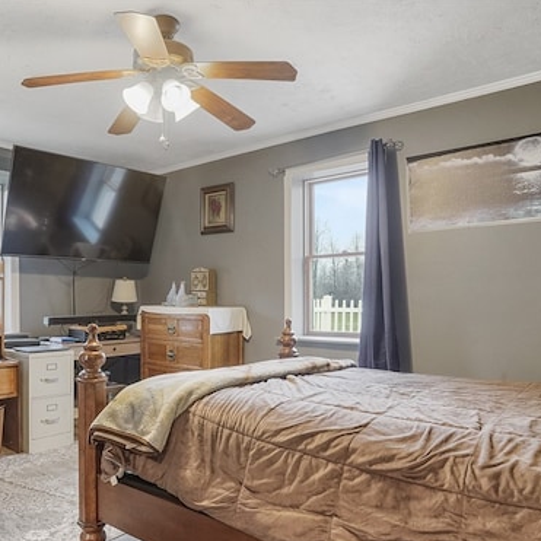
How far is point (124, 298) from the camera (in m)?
5.010
